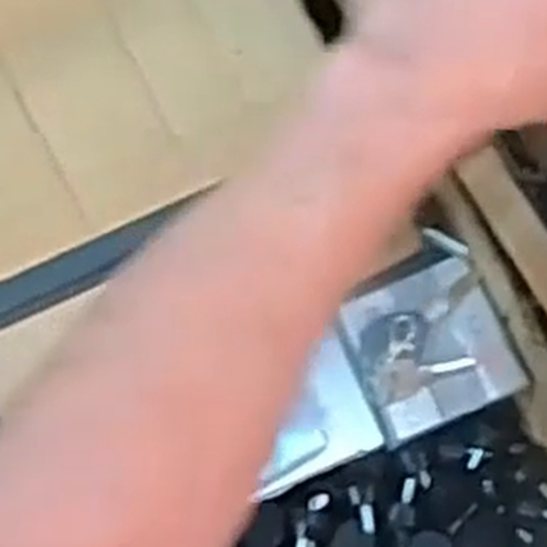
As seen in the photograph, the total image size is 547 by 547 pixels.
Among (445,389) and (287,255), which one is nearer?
(287,255)

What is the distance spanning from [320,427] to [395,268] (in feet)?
0.329

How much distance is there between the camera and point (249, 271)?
0.415 meters

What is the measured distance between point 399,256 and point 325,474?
0.143 meters

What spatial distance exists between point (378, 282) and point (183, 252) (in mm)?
253

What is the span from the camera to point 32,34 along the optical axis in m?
0.669

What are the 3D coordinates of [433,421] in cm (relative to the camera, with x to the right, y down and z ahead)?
(8.8, 8.1, 63.9)

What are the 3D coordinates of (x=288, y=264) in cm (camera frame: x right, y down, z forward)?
(0.6, -0.3, 42.1)

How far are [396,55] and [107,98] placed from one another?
9.32 inches

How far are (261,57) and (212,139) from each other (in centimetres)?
5.0

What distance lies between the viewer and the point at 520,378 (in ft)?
2.109

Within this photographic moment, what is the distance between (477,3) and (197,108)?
210mm

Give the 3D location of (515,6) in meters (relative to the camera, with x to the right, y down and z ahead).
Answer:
(0.099, -0.107, 0.491)

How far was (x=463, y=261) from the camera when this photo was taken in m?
0.654

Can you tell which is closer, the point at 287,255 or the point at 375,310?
the point at 287,255

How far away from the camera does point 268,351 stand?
16.06 inches

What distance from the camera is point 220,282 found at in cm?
41.0

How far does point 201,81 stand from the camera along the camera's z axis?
0.656m

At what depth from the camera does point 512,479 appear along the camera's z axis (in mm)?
674

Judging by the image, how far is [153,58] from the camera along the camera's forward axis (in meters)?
0.660
